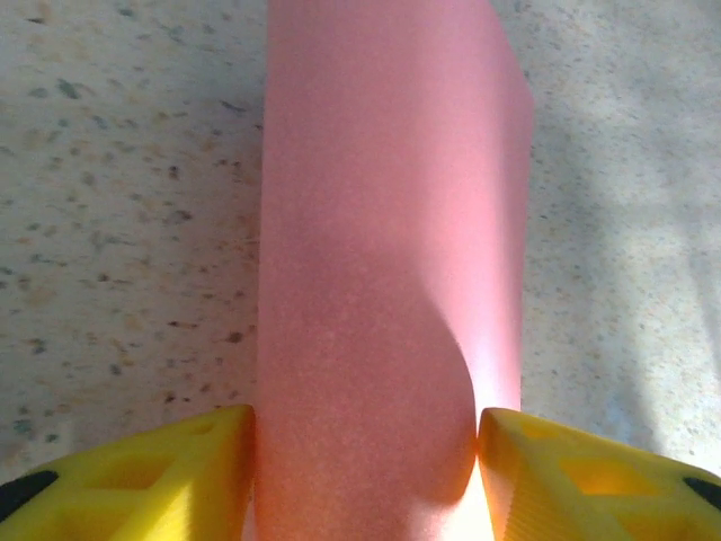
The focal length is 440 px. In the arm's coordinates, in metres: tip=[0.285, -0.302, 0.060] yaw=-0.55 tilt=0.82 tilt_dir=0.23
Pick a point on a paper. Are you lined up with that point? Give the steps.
Paper: at (383, 272)
Where the gripper would land if lowered vertically: (366, 431)
Offset right in the image: about -0.005 m (measured parallel to the ground, though from here the point appears right of the landing spot)
Offset up in the image: about 0.033 m
Image right, in the arm's axes = (cos(yaw), sin(yaw)) = (cos(-0.55), sin(-0.55)) = (0.853, -0.523)
Image up, in the arm's axes = (-sin(yaw), cos(yaw)) = (0.523, 0.853)
Move = offset right * image right + offset up * image up = -0.005 * (0.853, -0.523) + 0.033 * (0.523, 0.853) = (0.013, 0.031) m
Target = tip + move = (0.285, -0.302) + (0.013, 0.031) = (0.298, -0.271) m
Distance to move = sqrt(0.013^2 + 0.031^2) = 0.034 m
Lined up (within 0.02 m)? 0.034 >= 0.02, so no
